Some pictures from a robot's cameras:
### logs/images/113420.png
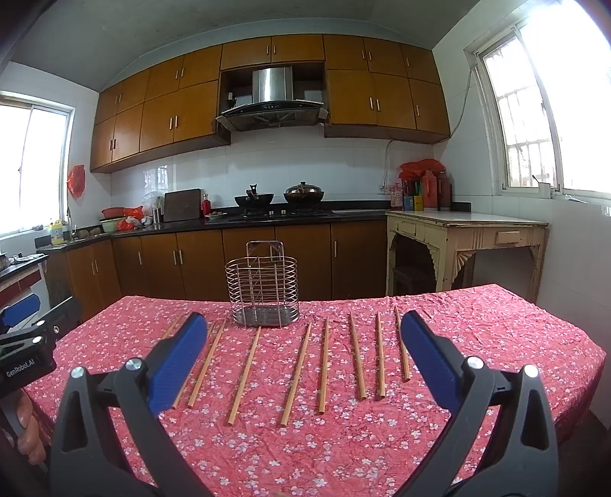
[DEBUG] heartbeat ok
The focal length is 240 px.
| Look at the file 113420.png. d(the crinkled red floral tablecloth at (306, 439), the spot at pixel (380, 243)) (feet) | 4.8 |
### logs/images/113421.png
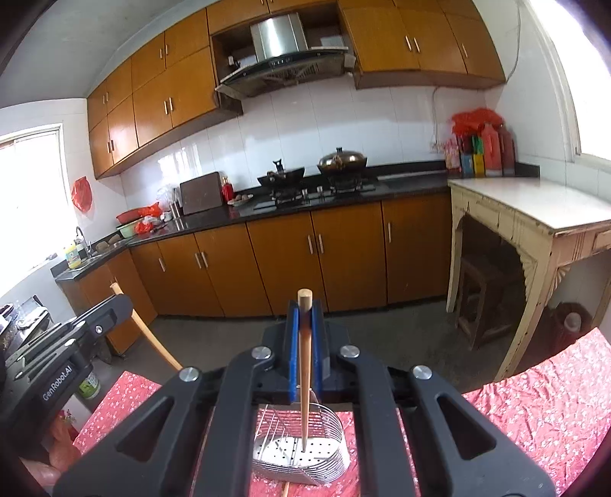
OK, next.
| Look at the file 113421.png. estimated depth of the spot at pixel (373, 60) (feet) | 3.2 |
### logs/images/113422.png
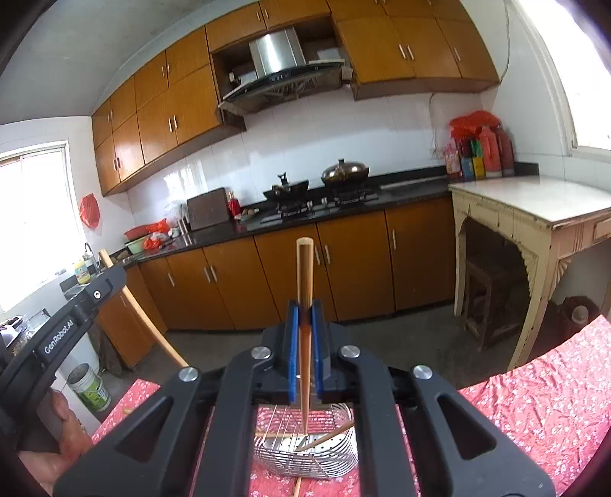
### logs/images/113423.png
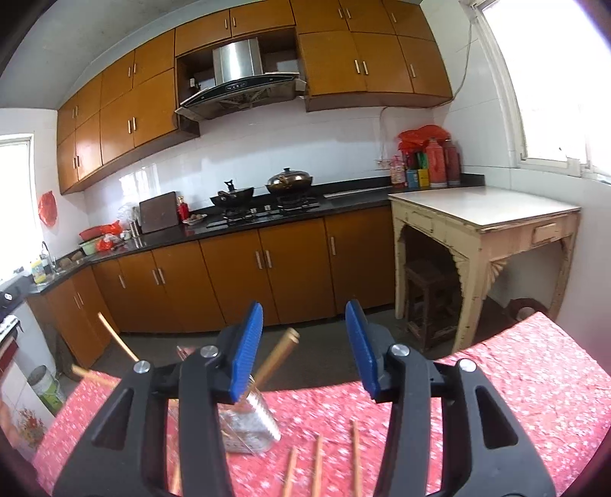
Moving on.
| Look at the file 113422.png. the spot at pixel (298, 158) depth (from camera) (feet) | 5.4 |
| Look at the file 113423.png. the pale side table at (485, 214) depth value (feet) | 1.8 |
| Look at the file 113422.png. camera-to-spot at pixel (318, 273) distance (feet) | 4.3 |
